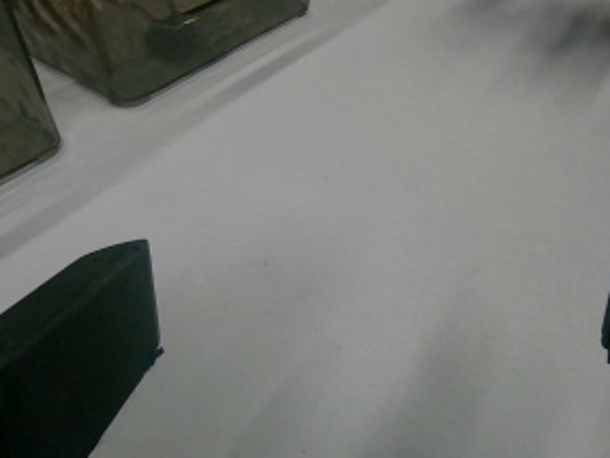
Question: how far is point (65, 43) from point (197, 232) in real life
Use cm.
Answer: approximately 11.3 centimetres

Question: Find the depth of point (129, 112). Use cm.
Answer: approximately 21.7 centimetres

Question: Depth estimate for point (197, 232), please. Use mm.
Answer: approximately 174 millimetres

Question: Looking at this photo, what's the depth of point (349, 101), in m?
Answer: approximately 0.236 metres

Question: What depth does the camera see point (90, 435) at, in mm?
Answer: approximately 68 millimetres

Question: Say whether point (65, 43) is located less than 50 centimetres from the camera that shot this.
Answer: yes

